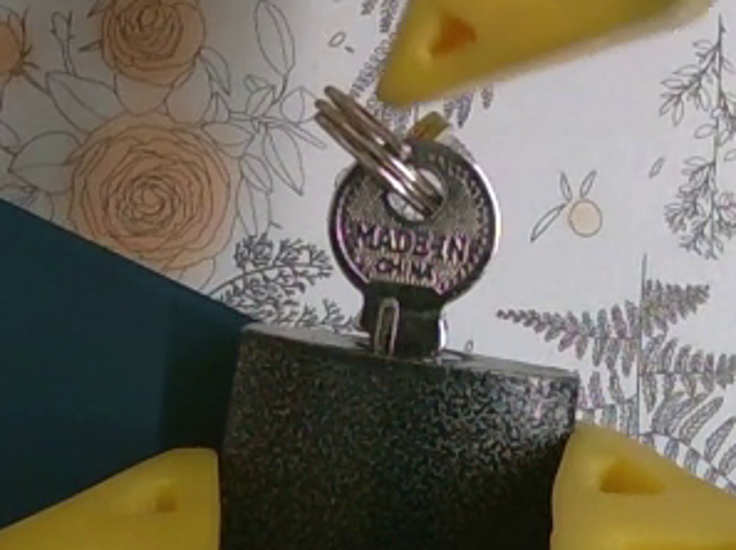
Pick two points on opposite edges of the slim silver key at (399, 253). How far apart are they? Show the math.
Real size ≈ 1.5 cm
Edge pixels: (344, 274), (495, 219)
Apparent size = √((495 − 344)² + (274 − 219)²) = 161 px
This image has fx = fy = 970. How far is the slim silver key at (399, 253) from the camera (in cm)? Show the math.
Distance from the camera = focal length × real size ÷ apparent size = 970 × 1.5 ÷ 161 = 9.0 cm
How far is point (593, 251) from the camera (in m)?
0.227
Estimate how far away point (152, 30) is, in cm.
24.1
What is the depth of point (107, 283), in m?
0.103
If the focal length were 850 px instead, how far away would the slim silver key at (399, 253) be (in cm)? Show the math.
Distance from the camera = focal length × real size ÷ apparent size = 850 × 1.5 ÷ 161 = 7.9 cm
